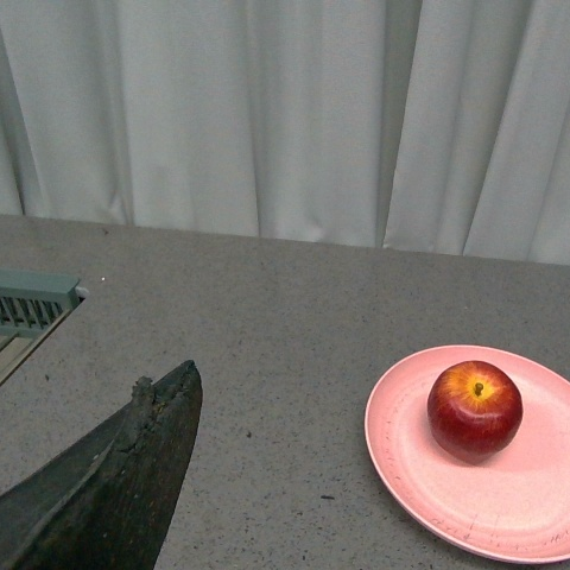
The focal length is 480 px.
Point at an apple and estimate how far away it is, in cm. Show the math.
Position in the image: (473, 410)
Edges: (449, 451), (499, 368)
Apparent span = √((499 - 449)² + (451 - 368)²) = 97 px
Real span ≈ 8.4 cm
Distance from the camera = focal length · real span / apparent span = 480 · 8.4 / 97 = 41.6 cm
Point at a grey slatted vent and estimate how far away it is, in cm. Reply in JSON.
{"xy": [13, 309], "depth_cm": 63.6}
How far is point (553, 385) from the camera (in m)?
0.483
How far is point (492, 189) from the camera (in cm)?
68.3
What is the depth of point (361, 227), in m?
0.747
